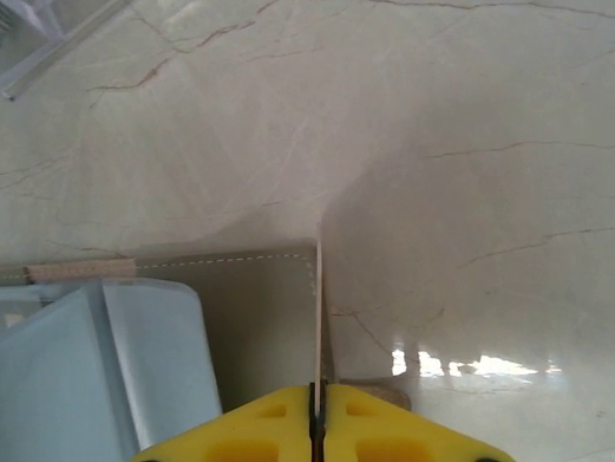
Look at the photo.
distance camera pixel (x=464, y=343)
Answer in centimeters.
12.2 cm.
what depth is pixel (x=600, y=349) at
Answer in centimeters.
11.2 cm.
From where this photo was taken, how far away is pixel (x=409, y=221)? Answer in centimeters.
12.0 cm.
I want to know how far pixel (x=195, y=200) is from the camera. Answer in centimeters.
13.7 cm.
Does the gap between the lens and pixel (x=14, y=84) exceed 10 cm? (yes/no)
Yes.
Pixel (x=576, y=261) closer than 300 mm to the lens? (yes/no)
Yes.
